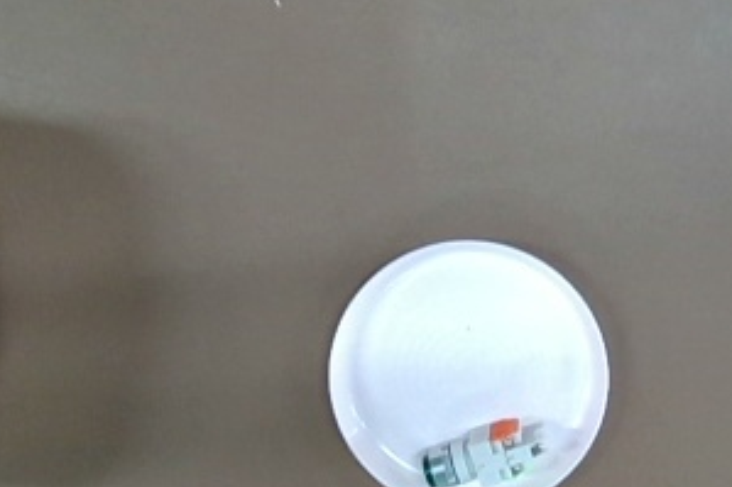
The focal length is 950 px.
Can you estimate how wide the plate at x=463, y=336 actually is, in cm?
~18.3 cm

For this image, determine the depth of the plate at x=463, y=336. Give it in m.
~0.637 m

